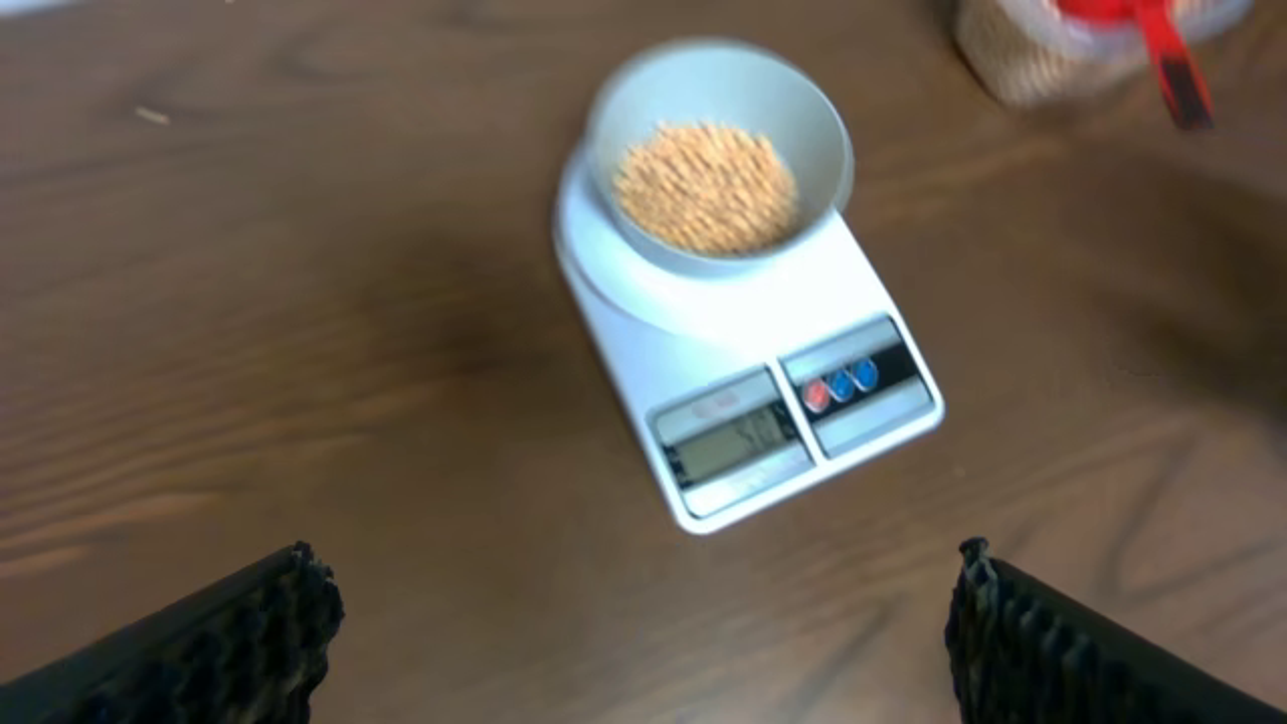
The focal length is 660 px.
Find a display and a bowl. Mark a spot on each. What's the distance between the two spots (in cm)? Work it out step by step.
Display: pixel (749, 435), depth ~ 32.1 cm
Bowl: pixel (708, 79), depth ~ 32.8 cm
Offset in the image plane ~ 17.9 cm
Depth offset = 32.8 - 32.1 = 0.7 cm
Distance = sqrt(offset in the image plane**2 + depth offset**2) = sqrt(17.9**2 + 0.7**2) = 17.9 cm
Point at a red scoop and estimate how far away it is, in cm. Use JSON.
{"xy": [1187, 97], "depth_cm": 32.8}
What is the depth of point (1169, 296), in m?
0.384
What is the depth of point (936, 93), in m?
0.427
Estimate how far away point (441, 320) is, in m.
0.352
